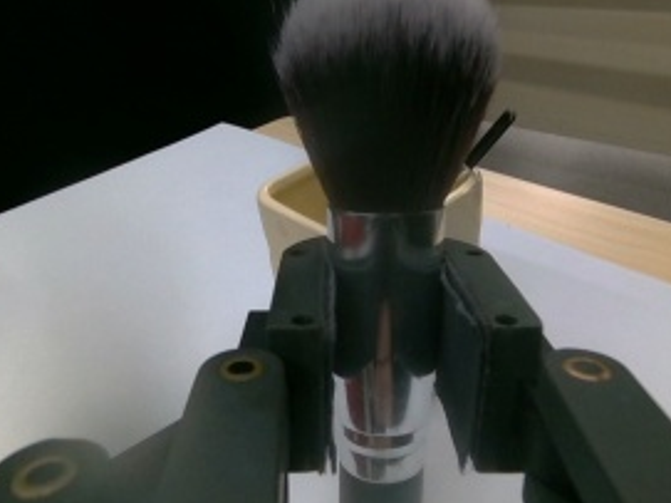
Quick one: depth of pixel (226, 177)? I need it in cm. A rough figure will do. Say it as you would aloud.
Fifty-two centimetres.
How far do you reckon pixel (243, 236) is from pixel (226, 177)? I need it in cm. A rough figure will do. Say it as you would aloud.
Twelve centimetres.
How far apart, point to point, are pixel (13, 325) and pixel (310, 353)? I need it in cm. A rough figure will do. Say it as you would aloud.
Thirty-seven centimetres.
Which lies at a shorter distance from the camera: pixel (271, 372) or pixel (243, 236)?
Pixel (271, 372).
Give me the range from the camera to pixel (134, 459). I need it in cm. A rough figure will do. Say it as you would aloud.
Seven centimetres.
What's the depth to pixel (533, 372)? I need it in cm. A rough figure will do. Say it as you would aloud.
Seven centimetres.
